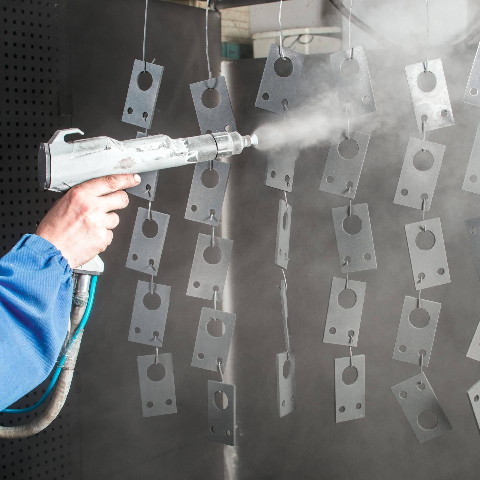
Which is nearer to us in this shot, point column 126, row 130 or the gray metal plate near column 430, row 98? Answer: gray metal plate near column 430, row 98
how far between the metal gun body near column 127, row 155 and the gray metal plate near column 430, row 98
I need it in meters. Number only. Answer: 0.472
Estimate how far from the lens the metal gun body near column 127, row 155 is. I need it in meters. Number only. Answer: 1.017
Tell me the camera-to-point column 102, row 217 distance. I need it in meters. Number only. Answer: 1.033
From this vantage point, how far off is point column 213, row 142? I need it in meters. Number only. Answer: 1.047
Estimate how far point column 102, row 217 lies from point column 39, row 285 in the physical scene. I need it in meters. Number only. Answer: 0.165
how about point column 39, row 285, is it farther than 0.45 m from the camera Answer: Yep.
